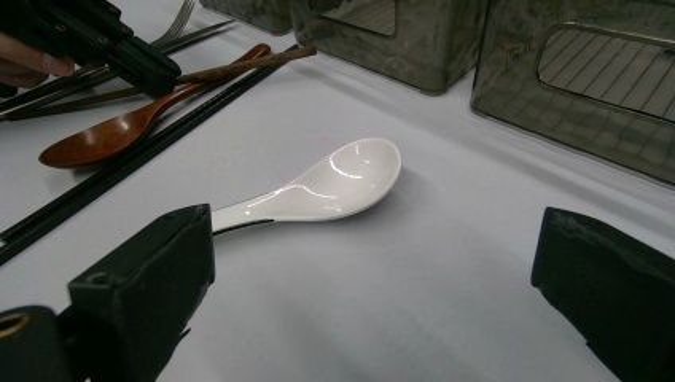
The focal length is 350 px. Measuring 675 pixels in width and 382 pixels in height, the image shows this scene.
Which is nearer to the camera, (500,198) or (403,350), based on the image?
(403,350)

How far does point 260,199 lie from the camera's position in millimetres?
179

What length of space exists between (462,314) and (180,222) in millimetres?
109

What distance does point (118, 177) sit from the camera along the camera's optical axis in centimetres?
21.0

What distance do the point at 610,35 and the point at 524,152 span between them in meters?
0.062

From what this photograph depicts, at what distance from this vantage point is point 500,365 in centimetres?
12.0

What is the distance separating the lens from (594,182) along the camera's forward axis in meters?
0.167

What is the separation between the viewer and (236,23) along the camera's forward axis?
352 mm

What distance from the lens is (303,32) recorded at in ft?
0.938

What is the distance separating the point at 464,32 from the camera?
212 millimetres

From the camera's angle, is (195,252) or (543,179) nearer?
(195,252)

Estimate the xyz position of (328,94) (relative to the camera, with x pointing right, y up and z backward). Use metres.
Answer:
(-0.006, 0.068, -0.245)

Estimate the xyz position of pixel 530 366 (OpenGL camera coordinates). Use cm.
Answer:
(6.7, -6.1, -11.8)

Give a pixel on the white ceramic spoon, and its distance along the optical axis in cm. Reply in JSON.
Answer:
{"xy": [335, 183], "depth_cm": 17.1}

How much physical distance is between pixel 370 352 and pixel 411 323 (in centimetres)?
1.9

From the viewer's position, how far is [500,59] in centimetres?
18.3

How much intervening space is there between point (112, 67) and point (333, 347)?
24.3 centimetres

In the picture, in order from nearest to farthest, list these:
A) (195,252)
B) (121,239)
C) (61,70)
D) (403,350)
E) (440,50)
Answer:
(195,252) < (403,350) < (121,239) < (440,50) < (61,70)
